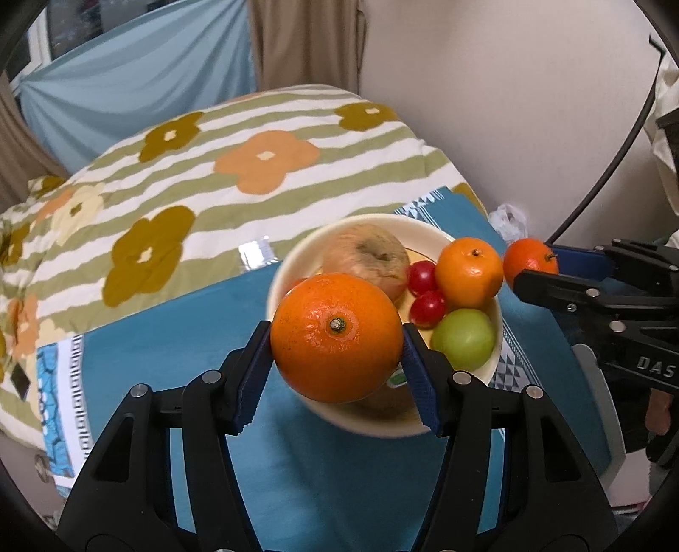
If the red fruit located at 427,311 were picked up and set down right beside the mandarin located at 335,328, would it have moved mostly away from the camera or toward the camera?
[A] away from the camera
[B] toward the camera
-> B
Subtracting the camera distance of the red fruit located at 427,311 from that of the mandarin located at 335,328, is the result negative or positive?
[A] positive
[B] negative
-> B
